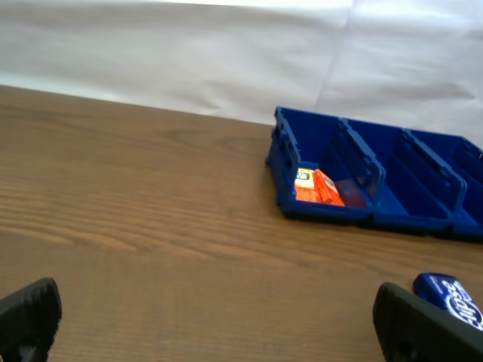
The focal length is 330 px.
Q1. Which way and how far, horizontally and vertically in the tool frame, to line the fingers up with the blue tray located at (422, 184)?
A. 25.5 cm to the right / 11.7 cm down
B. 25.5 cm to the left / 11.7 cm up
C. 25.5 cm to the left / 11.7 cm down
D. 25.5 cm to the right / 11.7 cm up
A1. A.

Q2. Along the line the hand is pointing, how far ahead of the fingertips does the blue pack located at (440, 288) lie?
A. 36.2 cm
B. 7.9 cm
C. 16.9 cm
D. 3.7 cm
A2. C.

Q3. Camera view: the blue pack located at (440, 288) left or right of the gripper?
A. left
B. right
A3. B.

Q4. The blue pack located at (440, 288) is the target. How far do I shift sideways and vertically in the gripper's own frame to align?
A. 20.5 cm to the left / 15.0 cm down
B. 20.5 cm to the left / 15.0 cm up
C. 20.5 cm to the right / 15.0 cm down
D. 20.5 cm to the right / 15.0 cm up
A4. C.

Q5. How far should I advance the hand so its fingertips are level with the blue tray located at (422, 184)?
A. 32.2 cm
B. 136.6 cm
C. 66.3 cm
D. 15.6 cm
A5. A.

